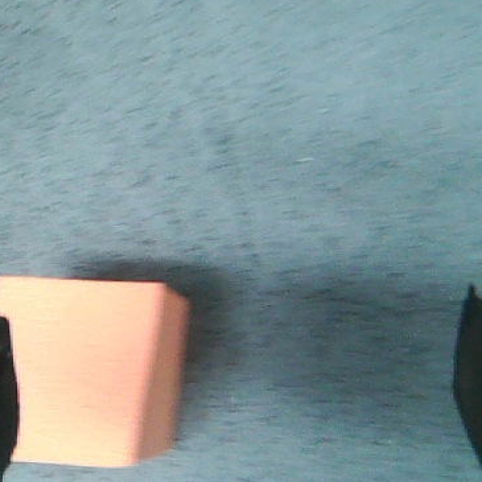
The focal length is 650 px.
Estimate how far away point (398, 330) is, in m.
0.273
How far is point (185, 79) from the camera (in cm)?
31.7
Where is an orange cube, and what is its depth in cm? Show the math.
Location: (98, 345)
Opposite edges: (81, 465), (88, 280)
Span in the image = √((88 − 81)² + (465 − 280)²) = 185 px
True span ≈ 5.9 cm
Distance = focal length × true span / span in the image = 650 × 5.9 / 185 = 20.7 cm
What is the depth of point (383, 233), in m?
0.286
